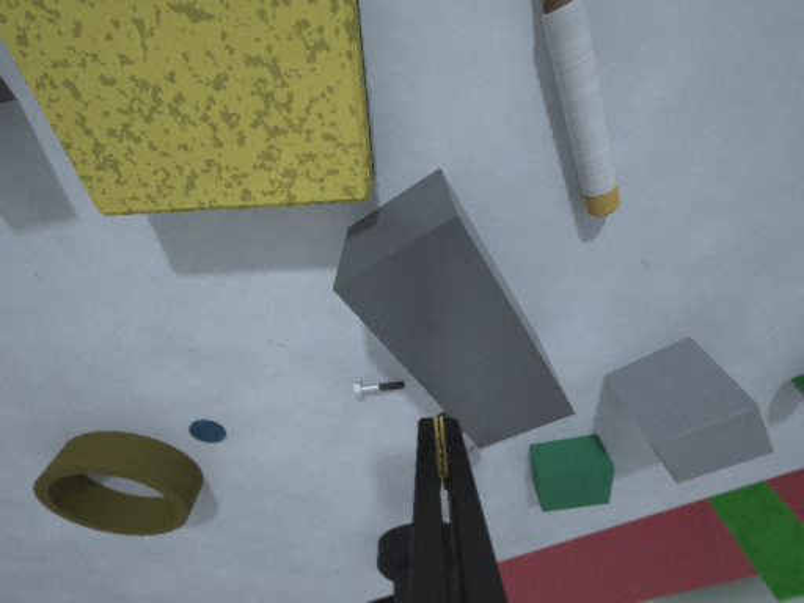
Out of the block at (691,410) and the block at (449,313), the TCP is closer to the block at (449,313).
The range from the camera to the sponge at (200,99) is 0.103 m.
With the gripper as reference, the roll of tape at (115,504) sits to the left.
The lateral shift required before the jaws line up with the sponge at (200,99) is 0.069 m left.
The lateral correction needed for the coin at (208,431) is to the left.
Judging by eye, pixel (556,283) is 0.172 m from the camera.
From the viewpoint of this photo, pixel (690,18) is 0.115 m away.
